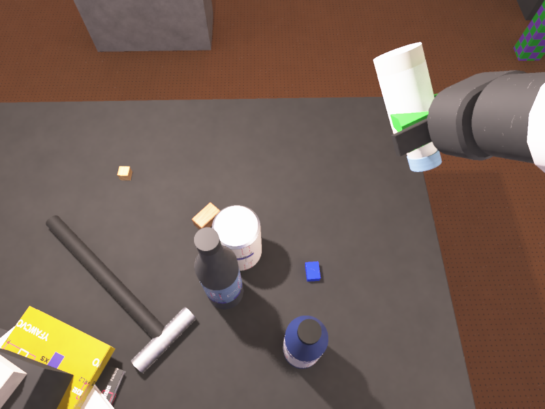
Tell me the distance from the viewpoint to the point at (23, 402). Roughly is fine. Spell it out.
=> Forty-nine centimetres.
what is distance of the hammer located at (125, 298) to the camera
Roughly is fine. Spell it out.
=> Sixty-six centimetres.
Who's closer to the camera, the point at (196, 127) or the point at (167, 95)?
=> The point at (196, 127).
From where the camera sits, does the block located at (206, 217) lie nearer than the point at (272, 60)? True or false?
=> True.
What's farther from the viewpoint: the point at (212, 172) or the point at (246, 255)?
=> The point at (212, 172).
